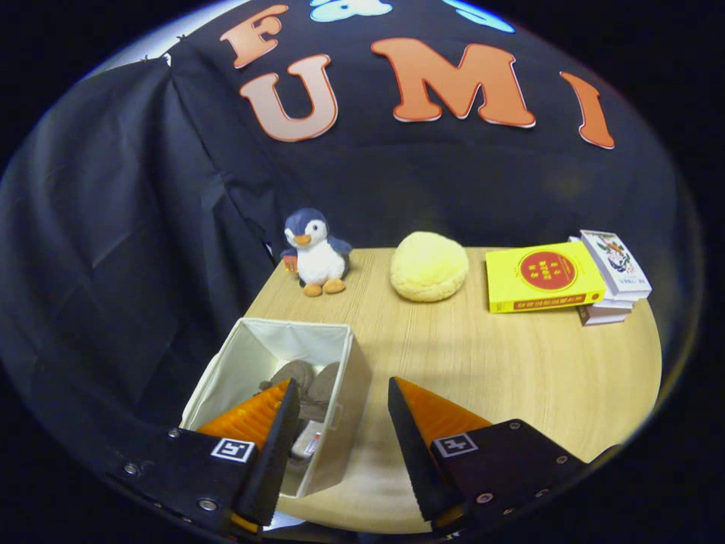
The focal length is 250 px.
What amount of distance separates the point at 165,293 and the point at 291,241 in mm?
518

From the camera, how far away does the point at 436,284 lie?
1.507ft

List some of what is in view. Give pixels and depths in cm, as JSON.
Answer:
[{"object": "table", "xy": [500, 378], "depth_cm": 33.4}, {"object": "plush penguin", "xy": [318, 253], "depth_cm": 54.5}, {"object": "yellow cushion", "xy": [428, 266], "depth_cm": 45.7}, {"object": "open fabric storage box", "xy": [274, 354], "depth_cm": 40.1}]

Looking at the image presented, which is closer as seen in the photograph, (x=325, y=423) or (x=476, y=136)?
(x=325, y=423)

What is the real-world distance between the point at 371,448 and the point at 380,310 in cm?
31.8

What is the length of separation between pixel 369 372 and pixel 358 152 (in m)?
0.59

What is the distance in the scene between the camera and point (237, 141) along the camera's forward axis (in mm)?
638

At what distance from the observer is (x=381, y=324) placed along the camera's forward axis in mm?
491

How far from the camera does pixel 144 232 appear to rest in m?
0.55

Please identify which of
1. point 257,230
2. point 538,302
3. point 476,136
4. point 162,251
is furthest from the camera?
point 257,230

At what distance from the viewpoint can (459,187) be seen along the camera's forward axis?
0.57 meters

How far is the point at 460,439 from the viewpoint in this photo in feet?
0.22

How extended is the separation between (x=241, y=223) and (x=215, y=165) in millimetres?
276

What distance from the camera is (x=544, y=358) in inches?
12.92

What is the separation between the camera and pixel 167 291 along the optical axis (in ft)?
2.06

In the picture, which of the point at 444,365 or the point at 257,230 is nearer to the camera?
the point at 444,365

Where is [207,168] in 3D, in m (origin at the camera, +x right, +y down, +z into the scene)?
(-0.533, -0.430, 0.674)

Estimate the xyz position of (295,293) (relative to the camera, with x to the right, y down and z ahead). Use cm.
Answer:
(-17.2, 6.3, 62.2)
